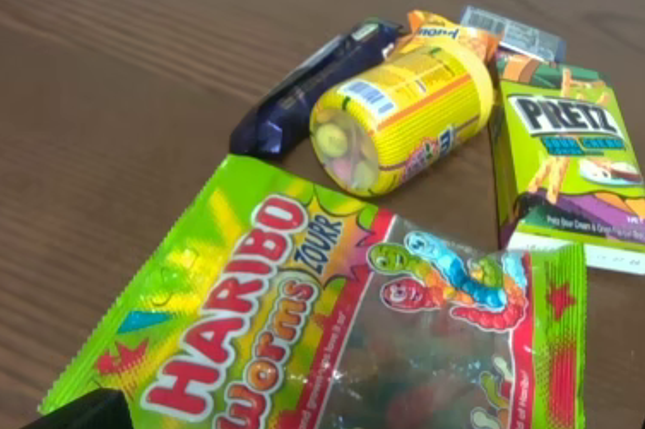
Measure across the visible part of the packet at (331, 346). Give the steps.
Physical size ≈ 18.5 cm
Edge pixels: (124, 290), (581, 414)
Apparent size = sqrt((581 - 124)^2 + (414 - 290)^2) = 474 px
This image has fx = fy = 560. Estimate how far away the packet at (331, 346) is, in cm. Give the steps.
Distance from the camera = focal length * physical size / apparent size = 560 * 18.5 / 474 = 21.9 cm
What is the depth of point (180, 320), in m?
0.213
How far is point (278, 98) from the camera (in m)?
0.283
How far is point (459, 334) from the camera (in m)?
0.225
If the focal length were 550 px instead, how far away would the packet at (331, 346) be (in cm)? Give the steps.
Distance from the camera = focal length * physical size / apparent size = 550 * 18.5 / 474 = 21.5 cm
